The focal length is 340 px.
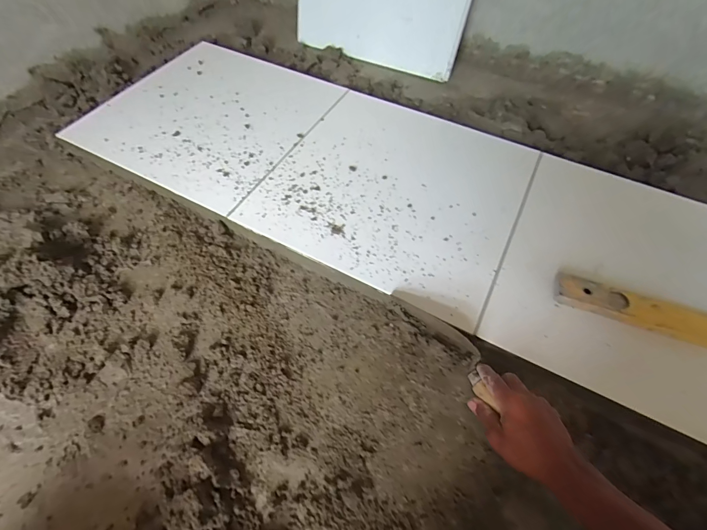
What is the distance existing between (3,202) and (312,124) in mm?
672

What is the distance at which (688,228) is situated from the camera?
2.152 feet

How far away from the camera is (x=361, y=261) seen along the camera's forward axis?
2.015 feet

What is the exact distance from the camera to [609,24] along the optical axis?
0.86 metres

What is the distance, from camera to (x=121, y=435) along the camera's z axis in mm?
494

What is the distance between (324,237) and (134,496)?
1.536 feet

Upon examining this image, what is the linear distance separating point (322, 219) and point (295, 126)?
0.29 m

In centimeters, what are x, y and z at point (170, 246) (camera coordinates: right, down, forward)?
(-35.8, -3.7, 67.2)

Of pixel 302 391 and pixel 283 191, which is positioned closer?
pixel 302 391

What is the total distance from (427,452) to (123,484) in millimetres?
416

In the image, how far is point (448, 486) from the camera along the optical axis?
1.509 feet

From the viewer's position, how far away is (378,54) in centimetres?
102.5

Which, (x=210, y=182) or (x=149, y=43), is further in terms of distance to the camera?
(x=149, y=43)

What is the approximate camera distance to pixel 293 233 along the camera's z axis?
2.111 feet

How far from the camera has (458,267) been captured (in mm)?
606

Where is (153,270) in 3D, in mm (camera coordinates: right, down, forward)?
(-375, 11, 644)

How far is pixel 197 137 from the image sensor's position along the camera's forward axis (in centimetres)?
77.7

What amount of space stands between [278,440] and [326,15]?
1.11 meters

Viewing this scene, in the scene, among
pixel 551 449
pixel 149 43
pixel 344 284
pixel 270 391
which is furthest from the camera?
pixel 149 43

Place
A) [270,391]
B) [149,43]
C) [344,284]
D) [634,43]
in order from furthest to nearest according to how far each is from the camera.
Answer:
[149,43] > [634,43] > [344,284] > [270,391]

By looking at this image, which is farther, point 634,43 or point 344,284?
point 634,43

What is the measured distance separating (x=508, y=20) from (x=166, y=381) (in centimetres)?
115.2

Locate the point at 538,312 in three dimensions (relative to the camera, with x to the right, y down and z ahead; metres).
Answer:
(0.303, 0.077, 0.563)
